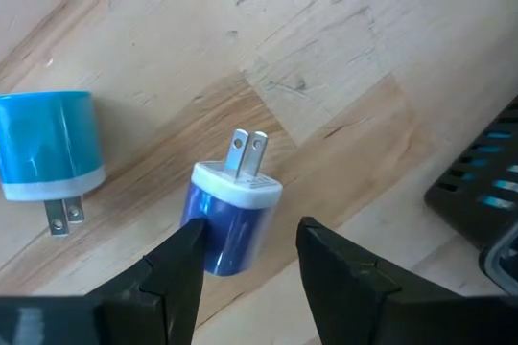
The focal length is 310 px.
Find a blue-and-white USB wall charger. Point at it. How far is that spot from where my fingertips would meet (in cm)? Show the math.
Where the fingertips would meet: pixel (253, 230), depth ≈ 11.0 cm
Blue-and-white USB wall charger: pixel (41, 123), depth ≈ 9.5 cm
Ahead = object depth − fingertip depth = 9.5 − 11.0 = -1.5 cm
Right of the fingertips ≈ -6.6 cm
Down from the fingertips ≈ -3.5 cm
Total distance = √(ahead² + right² + down²) = √((-1.5)² + (-6.6)² + (-3.5)²) = 7.6 cm
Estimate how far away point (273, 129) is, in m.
0.13
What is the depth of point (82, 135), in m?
0.10
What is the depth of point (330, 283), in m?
0.08
